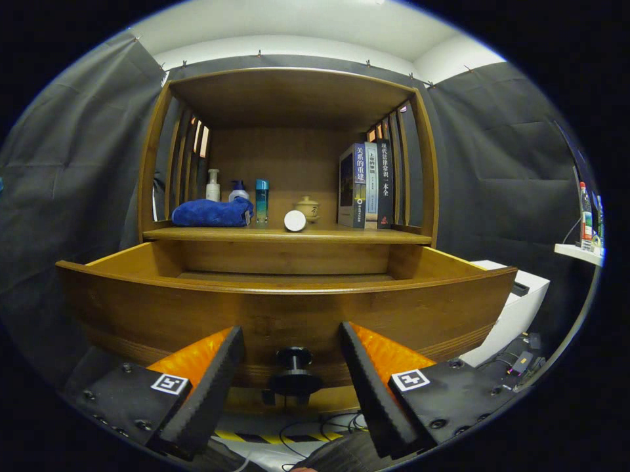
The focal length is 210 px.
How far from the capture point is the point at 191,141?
0.473 metres

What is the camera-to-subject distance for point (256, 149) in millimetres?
663

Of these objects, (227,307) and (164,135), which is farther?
(164,135)

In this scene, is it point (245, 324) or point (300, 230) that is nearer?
point (245, 324)

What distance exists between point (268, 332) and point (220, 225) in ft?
1.168

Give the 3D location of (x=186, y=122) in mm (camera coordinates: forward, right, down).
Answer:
(412, -324, -353)

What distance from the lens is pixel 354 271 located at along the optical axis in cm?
49.8

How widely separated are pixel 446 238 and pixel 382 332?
4.148ft

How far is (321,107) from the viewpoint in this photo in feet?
1.653

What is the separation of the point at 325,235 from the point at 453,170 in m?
1.289

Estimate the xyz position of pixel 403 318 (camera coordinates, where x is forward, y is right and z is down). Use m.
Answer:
(0.151, 0.074, 0.075)

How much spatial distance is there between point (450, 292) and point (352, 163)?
1.531 ft

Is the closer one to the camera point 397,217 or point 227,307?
point 227,307

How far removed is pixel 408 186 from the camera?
1.541 feet

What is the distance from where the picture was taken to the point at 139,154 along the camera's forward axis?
0.788m

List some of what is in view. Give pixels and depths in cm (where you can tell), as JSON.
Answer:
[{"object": "pump bottle", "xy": [238, 190], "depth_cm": 62.1}, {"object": "white box", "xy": [512, 309]}, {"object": "wooden drawer", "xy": [286, 314], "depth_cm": 13.7}, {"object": "dark round knob", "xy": [294, 372]}, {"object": "blue towel", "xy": [212, 213], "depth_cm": 42.5}, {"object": "white bottle", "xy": [212, 185], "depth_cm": 61.1}]

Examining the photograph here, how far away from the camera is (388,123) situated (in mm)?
507

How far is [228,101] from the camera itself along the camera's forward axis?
434 mm
